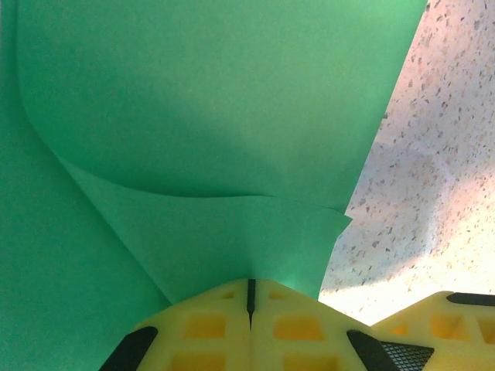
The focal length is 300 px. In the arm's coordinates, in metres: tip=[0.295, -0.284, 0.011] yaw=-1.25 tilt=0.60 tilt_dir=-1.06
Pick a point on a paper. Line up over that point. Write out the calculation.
Paper: pixel (216, 131)
Spot straight below the gripper: (248, 292)
Gap right in the picture ≈ -0.008 m
Gap up in the picture ≈ 0.051 m
Picture right, in the arm's axes = (cos(yaw), sin(yaw)) = (cos(-1.25), sin(-1.25)) = (0.315, -0.949)
Picture up, in the arm's axes = (-sin(yaw), cos(yaw)) = (0.949, 0.315)
Move = gap right · picture right + gap up · picture up = -0.008 · (0.315, -0.949) + 0.051 · (0.949, 0.315) = (0.046, 0.024) m
Goal = tip + move = (0.295, -0.284) + (0.046, 0.024) = (0.341, -0.260) m
Distance to move = √(0.046² + 0.024²) = 0.052 m
Already lined up (within 0.02 m)? 0.052 ≥ 0.02, so no
